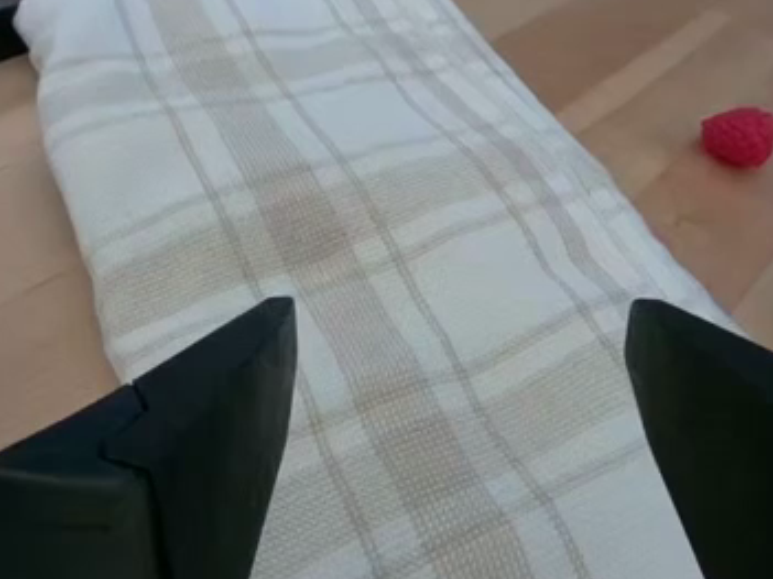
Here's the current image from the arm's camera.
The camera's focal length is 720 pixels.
**Please say if the cloth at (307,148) is on the left or right of the tool. Tell me briefly.**
The cloth? left.

**Find: distance between gripper tips and the red raspberry. [inches] Tell me briefly.**
About 8.6 in from the red raspberry.

**What's the approach distance from the fingertips to the cloth, in inches? Tell me briefly.**
5.2 in more.

